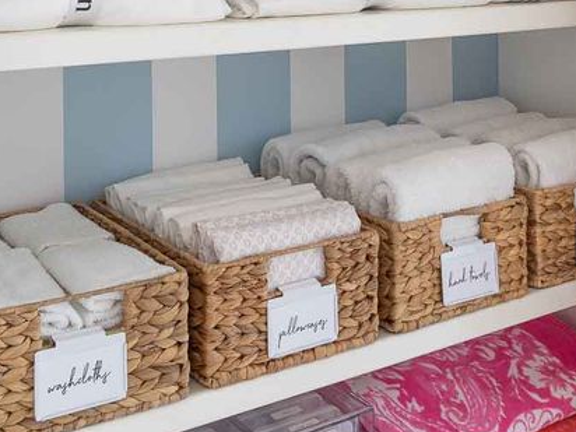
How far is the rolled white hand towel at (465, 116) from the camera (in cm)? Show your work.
Edge pixels: (399, 124), (510, 101)
Real size ≈ 17.0 cm
Size in the image = sqrt((510 - 399)^2 + (124 - 101)^2) = 113 px
Focal length ≈ 1010 px
Distance = focal length * real size / size in the image = 1010 * 17.0 / 113 = 151.9 cm
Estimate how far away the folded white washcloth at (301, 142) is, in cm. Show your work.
Edge pixels: (259, 159), (384, 128)
Real size ≈ 17.4 cm
Size in the image = sqrt((384 - 259)^2 + (159 - 128)^2) = 129 px
Distance = focal length * real size / size in the image = 1010 * 17.4 / 129 = 136.2 cm
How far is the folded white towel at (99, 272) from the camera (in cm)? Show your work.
Edge pixels: (63, 290), (172, 268)
Real size ≈ 10.7 cm
Size in the image = sqrt((172 - 63)^2 + (290 - 268)^2) = 111 px
Distance = focal length * real size / size in the image = 1010 * 10.7 / 111 = 97.4 cm
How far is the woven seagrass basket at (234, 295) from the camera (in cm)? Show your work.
Edge pixels: (91, 209), (376, 234)
Real size ≈ 28.6 cm
Size in the image = sqrt((376 - 91)^2 + (234 - 209)^2) = 286 px
Distance = focal length * real size / size in the image = 1010 * 28.6 / 286 = 101.0 cm
